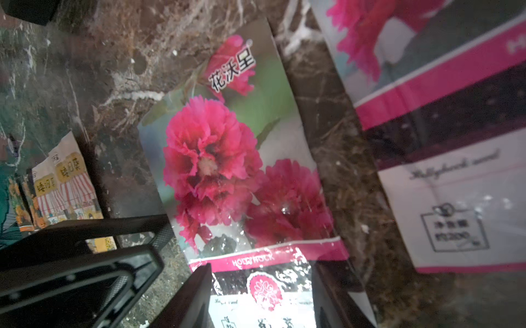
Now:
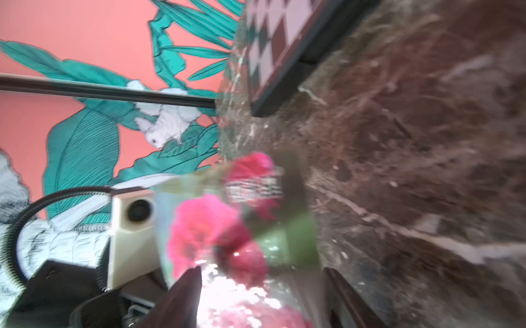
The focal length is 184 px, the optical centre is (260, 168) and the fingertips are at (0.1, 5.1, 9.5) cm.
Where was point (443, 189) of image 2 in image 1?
[201, 39]
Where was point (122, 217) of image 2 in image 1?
out of view
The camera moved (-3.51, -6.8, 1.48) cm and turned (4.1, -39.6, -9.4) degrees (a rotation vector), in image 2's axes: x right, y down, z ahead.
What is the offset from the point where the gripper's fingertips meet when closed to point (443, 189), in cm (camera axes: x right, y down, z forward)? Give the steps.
Same point in image 1: (201, 39)
Lens distortion: small, but non-square pixels can throw off triangulation
Depth ~ 8.7 cm
Right of the camera = (x - centre x) * depth / focal length = (443 - 260) * 8.7 / 184 = 8.7 cm
Down from the camera = (y - centre y) * depth / focal length = (189 - 168) * 8.7 / 184 = 1.0 cm
From the fingertips = (right, down, depth) - fingertips = (8.7, 1.0, 8.7) - (0.1, 5.1, 9.5) = (8.6, -4.1, -0.8) cm
If I closed now, would that point be between the fingertips? no
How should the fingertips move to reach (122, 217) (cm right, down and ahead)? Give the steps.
Same point in image 1: out of view, so can't triangulate
Depth ~ 14.9 cm
Right of the camera ~ -11.2 cm
Down from the camera ~ 3.7 cm
From the fingertips = (right, down, depth) - fingertips = (-11.2, 3.7, 14.9) - (0.1, 5.1, 9.5) = (-11.3, -1.4, 5.4) cm
If I closed now, would that point be between the fingertips? no
